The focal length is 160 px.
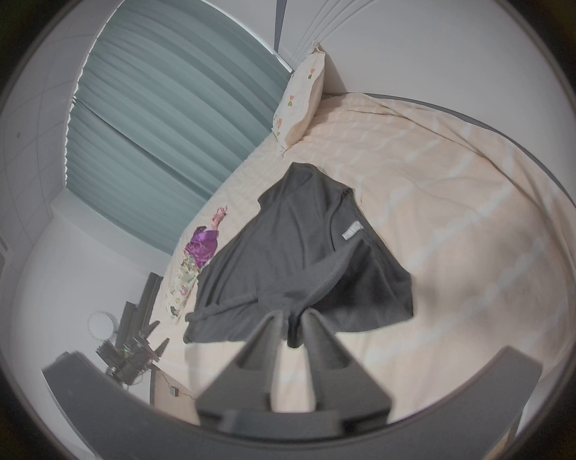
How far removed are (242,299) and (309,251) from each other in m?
0.178

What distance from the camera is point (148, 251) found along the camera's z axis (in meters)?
2.192

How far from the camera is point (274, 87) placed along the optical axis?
1084mm

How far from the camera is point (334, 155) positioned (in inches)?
13.40

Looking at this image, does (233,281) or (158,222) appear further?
(158,222)

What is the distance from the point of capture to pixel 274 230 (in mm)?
344

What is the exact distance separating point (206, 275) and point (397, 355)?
1.807 ft

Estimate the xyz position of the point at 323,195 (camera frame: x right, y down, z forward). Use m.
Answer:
(0.067, -0.065, 0.283)

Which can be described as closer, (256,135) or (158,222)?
(256,135)

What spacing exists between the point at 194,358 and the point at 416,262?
1.830 feet

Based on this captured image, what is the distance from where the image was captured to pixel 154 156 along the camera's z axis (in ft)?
4.285

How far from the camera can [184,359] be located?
0.358 meters

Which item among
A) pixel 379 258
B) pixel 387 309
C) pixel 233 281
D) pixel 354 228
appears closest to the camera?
pixel 387 309

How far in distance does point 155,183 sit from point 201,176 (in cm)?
62.4

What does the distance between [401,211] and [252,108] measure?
1.574 metres

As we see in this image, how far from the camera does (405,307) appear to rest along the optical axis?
0.394ft

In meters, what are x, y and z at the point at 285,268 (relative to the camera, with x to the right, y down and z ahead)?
(-0.002, 0.066, 0.267)

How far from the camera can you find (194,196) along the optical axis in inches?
67.06

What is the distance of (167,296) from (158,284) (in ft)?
7.795

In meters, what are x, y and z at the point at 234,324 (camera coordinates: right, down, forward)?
(-0.111, 0.199, 0.289)

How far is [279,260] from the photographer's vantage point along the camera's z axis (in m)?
0.288

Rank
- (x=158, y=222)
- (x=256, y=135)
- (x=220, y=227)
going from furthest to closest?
(x=158, y=222) > (x=256, y=135) > (x=220, y=227)

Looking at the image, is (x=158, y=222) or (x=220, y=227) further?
(x=158, y=222)
